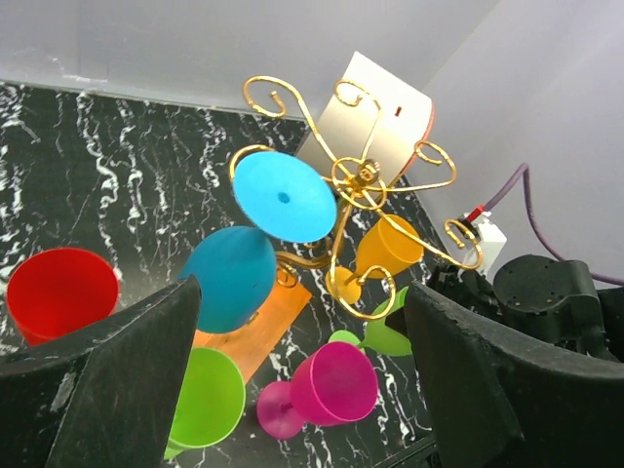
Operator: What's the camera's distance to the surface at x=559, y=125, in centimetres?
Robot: About 73.4 cm from the camera.
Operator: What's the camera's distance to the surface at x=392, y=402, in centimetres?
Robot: About 61.0 cm from the camera.
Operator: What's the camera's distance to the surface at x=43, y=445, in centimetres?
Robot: About 6.5 cm from the camera.
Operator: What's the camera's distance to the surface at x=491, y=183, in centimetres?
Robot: About 85.5 cm from the camera.
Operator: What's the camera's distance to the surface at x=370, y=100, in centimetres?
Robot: About 61.6 cm from the camera.
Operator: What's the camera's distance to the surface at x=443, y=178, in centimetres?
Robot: About 96.0 cm from the camera.
